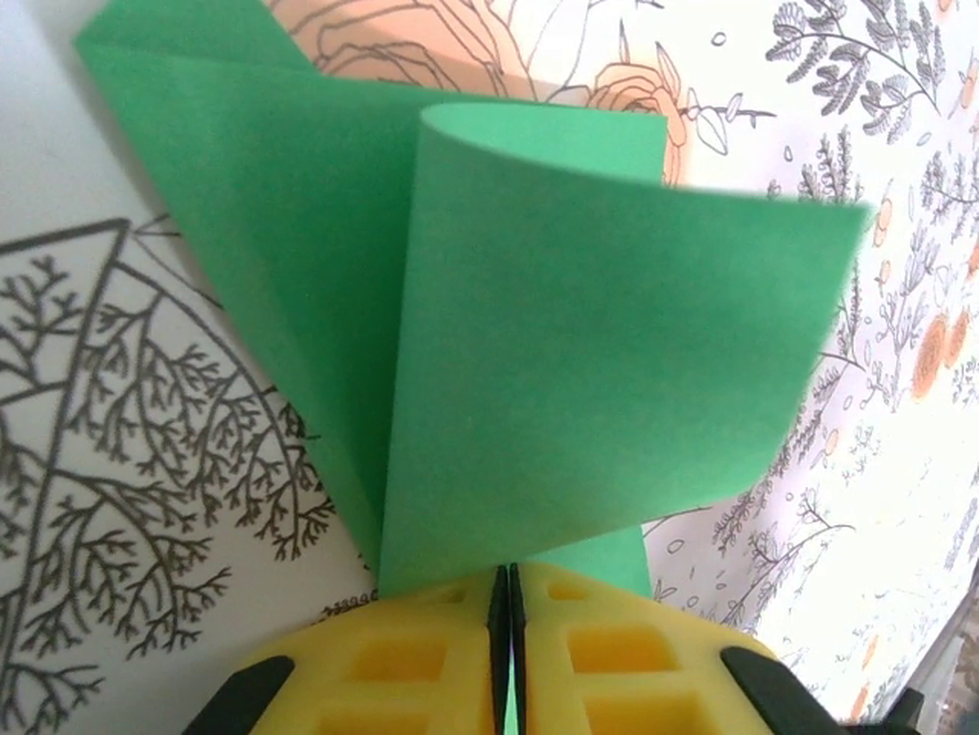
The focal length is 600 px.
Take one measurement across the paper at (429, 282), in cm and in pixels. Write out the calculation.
Physical size ≈ 5.5 cm
Endpoints: (358, 541), (479, 103)
Apparent size = sqrt((479 - 358)^2 + (541 - 103)^2) = 454 px
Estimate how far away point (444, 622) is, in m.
0.071
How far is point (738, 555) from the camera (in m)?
0.158
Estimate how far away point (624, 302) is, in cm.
6.0
